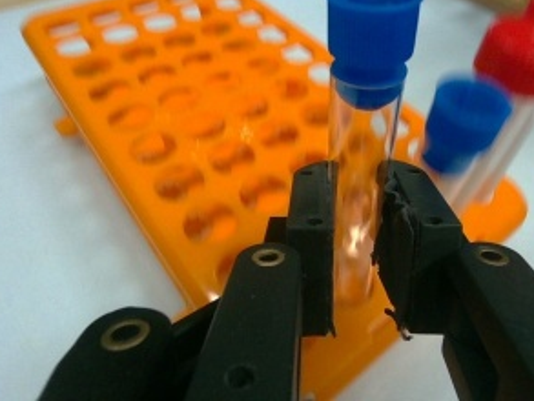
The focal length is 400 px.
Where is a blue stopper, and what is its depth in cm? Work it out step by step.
Position in the image: (381, 13)
Opposite edges: (328, 42), (414, 42)
Size in pixels = 414 - 328 = 86 px
Actual size ≈ 1.3 cm
Depth = focal length * actual size / size in pixels = 400 * 1.3 / 86 = 6.0 cm
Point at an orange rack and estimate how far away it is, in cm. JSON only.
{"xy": [188, 77], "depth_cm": 18.8}
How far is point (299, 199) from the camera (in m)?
0.087
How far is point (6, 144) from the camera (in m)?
0.217
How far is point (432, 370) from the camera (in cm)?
15.5
